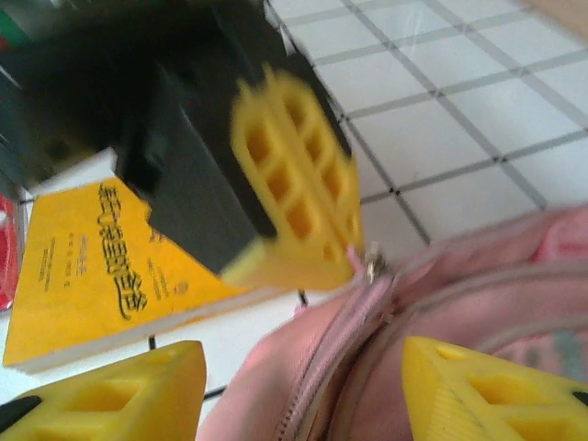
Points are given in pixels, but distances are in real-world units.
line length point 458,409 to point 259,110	8.1cm.
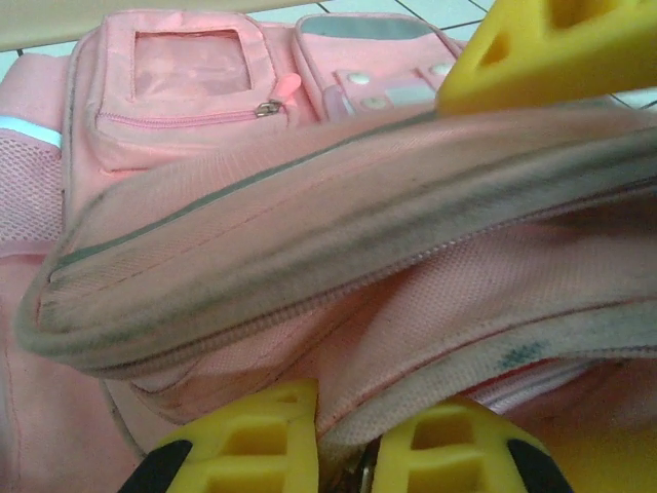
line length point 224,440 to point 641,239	7.6cm.
